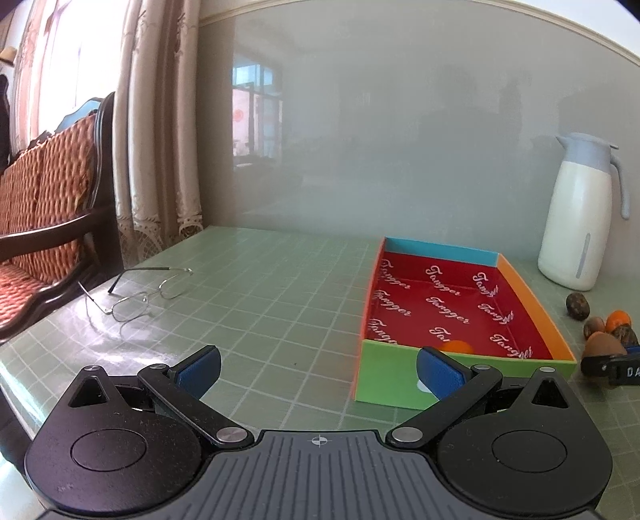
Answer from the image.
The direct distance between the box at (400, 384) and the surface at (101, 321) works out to 32.0 centimetres.
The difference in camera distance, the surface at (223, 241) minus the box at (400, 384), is 35.3 centimetres.
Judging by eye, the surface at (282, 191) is 61.7 centimetres from the camera.
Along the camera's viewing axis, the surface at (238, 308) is 32.8 centimetres out.
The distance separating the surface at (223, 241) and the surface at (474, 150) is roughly 50.4 centimetres.
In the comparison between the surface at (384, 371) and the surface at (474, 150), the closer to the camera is the surface at (384, 371).
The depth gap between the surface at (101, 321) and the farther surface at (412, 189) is 25.9 centimetres.
